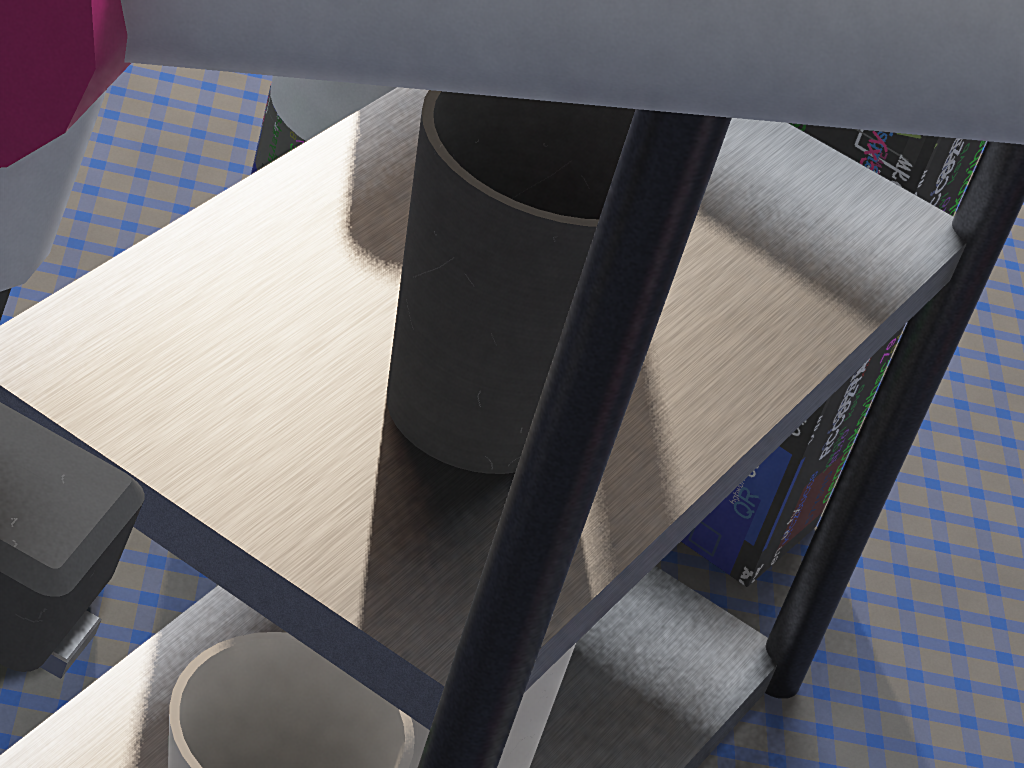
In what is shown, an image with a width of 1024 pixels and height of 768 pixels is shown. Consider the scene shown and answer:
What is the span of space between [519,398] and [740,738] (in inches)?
12.74

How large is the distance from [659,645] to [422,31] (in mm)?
582

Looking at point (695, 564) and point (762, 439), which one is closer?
point (762, 439)

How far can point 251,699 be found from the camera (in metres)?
0.806

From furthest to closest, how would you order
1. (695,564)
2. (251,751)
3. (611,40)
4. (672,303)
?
(695,564)
(251,751)
(672,303)
(611,40)

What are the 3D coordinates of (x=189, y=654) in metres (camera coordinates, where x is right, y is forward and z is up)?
(-0.114, 0.892, -0.096)

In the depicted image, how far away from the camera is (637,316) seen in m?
0.531

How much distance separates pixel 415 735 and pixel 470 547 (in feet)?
0.574

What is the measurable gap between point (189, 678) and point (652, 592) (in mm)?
254

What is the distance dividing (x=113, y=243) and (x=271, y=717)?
33.4 centimetres

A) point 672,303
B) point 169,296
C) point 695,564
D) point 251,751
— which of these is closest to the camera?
point 169,296

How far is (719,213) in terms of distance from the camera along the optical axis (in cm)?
81.2

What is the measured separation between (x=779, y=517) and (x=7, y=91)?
61.5 cm

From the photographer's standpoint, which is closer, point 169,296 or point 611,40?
point 611,40

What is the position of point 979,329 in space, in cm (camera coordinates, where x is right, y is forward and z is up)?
(22.2, 119.6, 2.6)

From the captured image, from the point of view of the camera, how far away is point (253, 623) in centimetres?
91.1

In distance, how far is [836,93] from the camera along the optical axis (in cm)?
38.0

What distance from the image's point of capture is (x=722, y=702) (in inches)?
36.98

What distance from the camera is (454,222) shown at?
0.634m

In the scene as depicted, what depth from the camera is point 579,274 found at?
2.082 feet

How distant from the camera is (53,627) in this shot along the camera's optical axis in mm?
502

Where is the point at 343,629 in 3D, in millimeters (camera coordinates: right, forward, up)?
(-42, 635, -62)

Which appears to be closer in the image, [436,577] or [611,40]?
[611,40]
